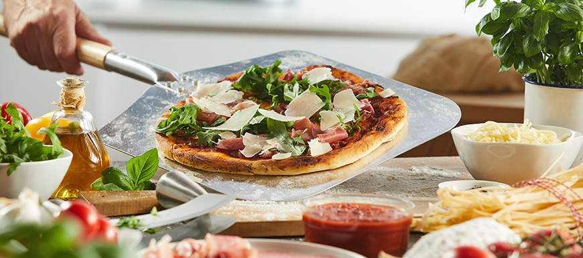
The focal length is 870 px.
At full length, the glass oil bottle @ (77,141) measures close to 5.0in.
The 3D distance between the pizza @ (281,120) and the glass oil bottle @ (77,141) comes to 9.2in.
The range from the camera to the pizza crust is 37.8in.
